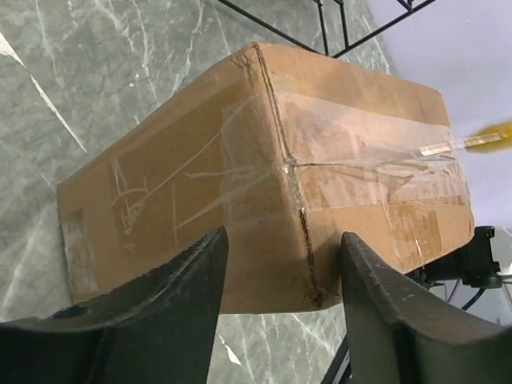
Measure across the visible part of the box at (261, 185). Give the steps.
Actual span: about 9.7 cm
Endpoints: (241, 48), (280, 312)
Apparent span = sqrt((280 - 241)^2 + (312 - 48)^2) = 267 px
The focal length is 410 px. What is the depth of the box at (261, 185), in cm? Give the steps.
Depth = focal length * actual span / apparent span = 410 * 9.7 / 267 = 14.9 cm
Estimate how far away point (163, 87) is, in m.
0.369
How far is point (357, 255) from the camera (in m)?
0.116
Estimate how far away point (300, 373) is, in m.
0.429
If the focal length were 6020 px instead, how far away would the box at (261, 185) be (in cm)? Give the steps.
Depth = focal length * actual span / apparent span = 6020 * 9.7 / 267 = 218.7 cm
